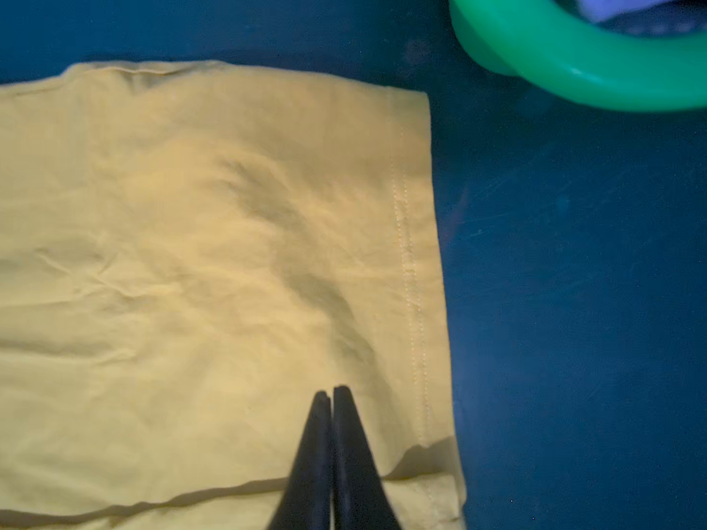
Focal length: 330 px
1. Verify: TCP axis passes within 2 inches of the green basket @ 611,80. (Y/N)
N
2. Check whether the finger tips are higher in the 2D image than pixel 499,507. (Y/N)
Y
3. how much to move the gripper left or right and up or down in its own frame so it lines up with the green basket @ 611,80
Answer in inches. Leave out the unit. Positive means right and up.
3.2, 3.2
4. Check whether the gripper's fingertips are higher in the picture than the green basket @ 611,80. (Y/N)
N
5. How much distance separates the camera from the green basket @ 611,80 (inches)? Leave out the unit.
3.6
